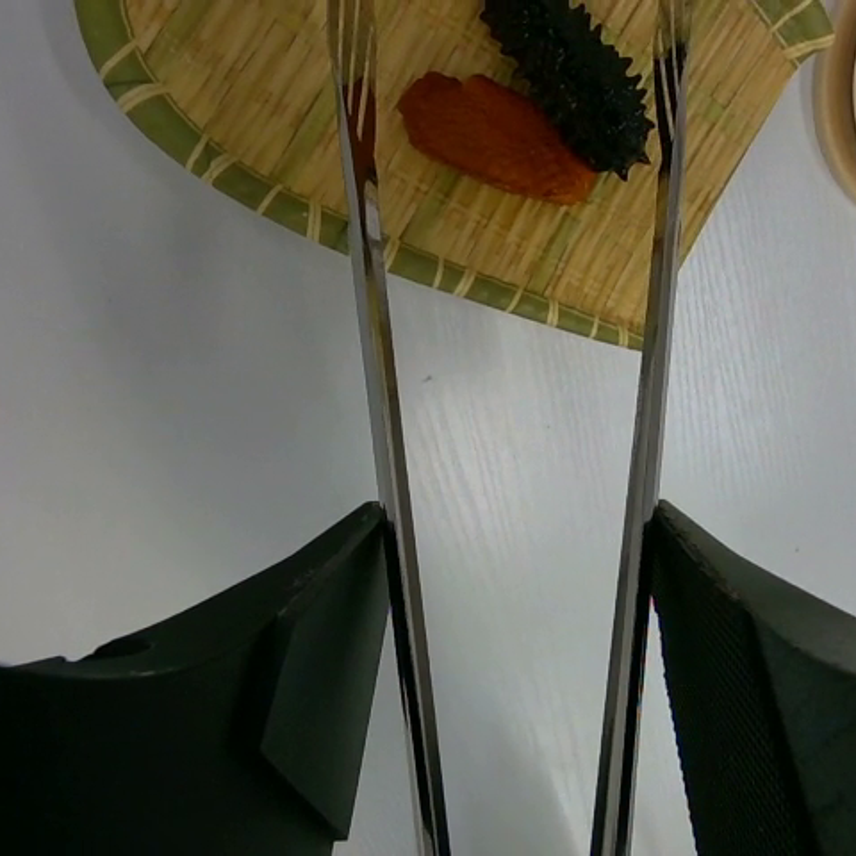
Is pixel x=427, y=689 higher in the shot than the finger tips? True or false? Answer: False.
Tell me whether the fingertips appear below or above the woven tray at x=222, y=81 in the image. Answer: Below.
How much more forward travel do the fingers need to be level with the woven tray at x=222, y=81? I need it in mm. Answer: 133
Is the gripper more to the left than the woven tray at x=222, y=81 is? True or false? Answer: False.
